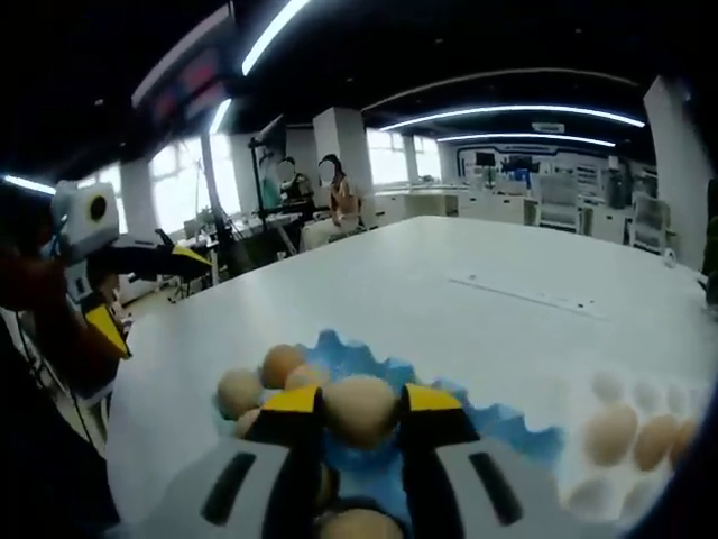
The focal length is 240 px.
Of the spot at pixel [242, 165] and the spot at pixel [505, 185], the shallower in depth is the spot at pixel [505, 185].
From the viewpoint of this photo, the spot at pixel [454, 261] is 1.5 feet away.
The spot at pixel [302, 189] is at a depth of 8.3 feet.
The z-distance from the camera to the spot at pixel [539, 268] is 1.2 feet.
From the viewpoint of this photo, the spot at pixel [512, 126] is 13.4 feet away.
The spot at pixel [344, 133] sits 12.2 feet from the camera.
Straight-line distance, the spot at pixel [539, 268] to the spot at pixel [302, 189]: 8.5 feet.
